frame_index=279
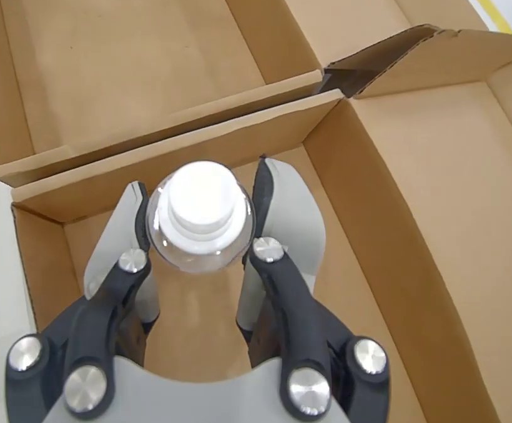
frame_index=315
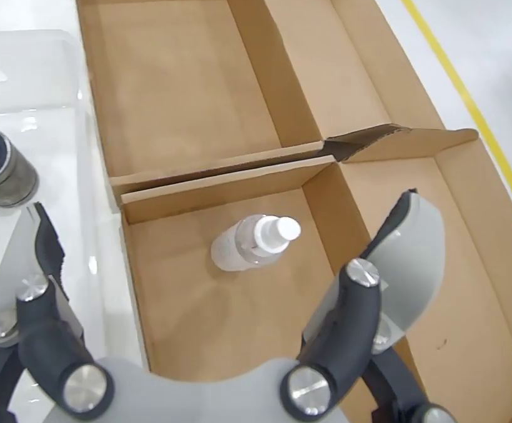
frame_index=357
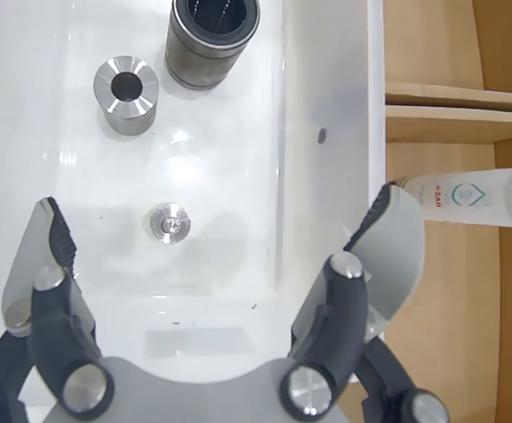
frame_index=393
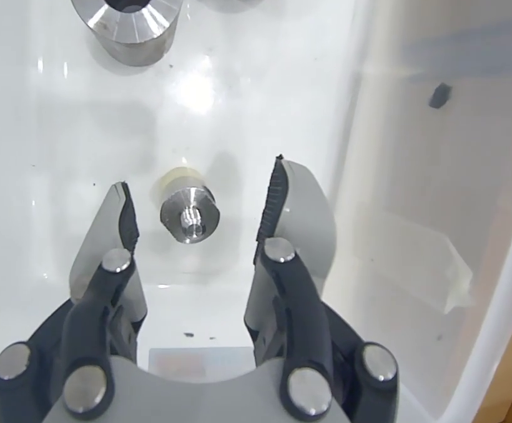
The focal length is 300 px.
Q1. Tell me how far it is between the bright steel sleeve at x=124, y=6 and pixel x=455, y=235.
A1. Around 15.0 centimetres.

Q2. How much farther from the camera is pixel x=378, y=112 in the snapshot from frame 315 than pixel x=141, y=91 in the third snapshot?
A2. 26.3 centimetres.

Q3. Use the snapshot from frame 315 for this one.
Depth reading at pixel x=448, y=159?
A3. Around 42.0 centimetres.

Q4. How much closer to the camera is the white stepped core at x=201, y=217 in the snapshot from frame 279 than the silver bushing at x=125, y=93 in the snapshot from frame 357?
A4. 7.2 centimetres.

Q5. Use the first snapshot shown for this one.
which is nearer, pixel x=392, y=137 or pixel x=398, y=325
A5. Pixel x=392, y=137.

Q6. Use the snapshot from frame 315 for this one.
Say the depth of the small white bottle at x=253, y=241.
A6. Around 21.2 centimetres.

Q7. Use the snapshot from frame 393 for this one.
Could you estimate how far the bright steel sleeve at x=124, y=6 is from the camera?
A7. Around 9.2 centimetres.

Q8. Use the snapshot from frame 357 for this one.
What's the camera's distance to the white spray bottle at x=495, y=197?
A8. Around 20.8 centimetres.

